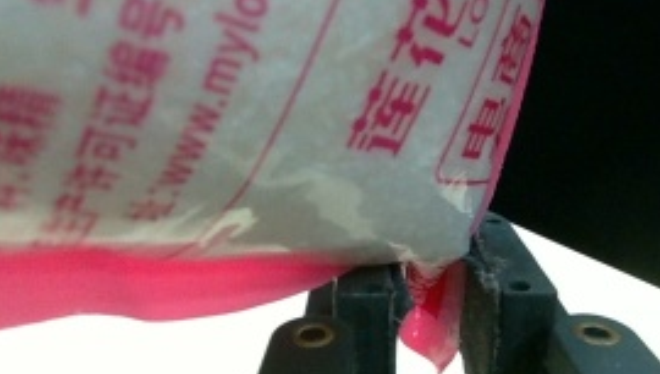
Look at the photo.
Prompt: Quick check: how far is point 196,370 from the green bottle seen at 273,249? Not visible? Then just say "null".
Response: null

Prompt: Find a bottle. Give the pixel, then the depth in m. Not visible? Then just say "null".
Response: null

